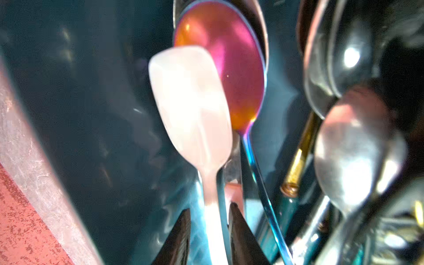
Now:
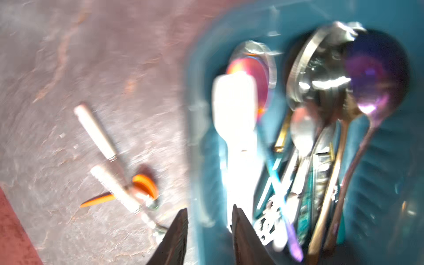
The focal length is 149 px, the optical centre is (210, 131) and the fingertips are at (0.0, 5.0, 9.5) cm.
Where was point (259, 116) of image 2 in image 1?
[244, 129]
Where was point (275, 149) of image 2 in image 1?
[284, 188]
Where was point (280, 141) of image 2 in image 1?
[294, 173]
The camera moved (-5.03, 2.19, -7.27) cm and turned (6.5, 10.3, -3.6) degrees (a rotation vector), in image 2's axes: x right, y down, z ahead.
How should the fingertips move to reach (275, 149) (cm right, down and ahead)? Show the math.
Same point in image 1: (284, 188)
Lens distortion: small
With the camera's turn undone = (284, 188) rotated by (-6.5, -10.3, 3.6) degrees = (252, 207)
Shift in y = 207 − 149 = 58 px
Pixels from centre = 207 − 131 = 76 px
Depth = (focal length × move down − pixels from centre × move ahead) ÷ shift = (149 × 2.19 − 76 × (-7.27)) ÷ 58 = (326.31 − (-552.52)) ÷ 58 = 878.83 ÷ 58 = 15.2 cm
Right of the camera = (x − centre x) × depth ÷ focal length = (275 − 210) × 15.2 ÷ 149 = 6.6 cm
Down from the camera = (y − centre y) × depth ÷ focal length = (149 − 131) × 15.2 ÷ 149 = 1.8 cm
Offset = (right, down, depth) − fingertips = (6.6, 1.8, 15.2) − (0.0, 5.0, 9.5) = (6.6, -3.2, 5.7) cm
Would closing now pinch that exact spot? no
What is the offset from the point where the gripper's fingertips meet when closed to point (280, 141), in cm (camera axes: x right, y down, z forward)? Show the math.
Same point in image 1: (294, 173)
Lens distortion: small
With the camera's turn undone = (294, 173) rotated by (-6.5, -10.3, 3.6) degrees = (261, 192)
Shift in y = 192 − 141 = 51 px
Pixels from centre = 192 − 131 = 61 px
Depth = (focal length × move down − pixels from centre × move ahead) ÷ shift = (149 × 2.19 − 61 × (-7.27)) ÷ 51 = (326.31 − (-443.47)) ÷ 51 = 769.78 ÷ 51 = 15.1 cm
Right of the camera = (x − centre x) × depth ÷ focal length = (280 − 210) × 15.1 ÷ 149 = 7.1 cm
Down from the camera = (y − centre y) × depth ÷ focal length = (141 − 131) × 15.1 ÷ 149 = 1.0 cm
Offset = (right, down, depth) − fingertips = (7.1, 1.0, 15.1) − (0.0, 5.0, 9.5) = (7.1, -4.0, 5.6) cm
Would closing now pinch that exact spot? no
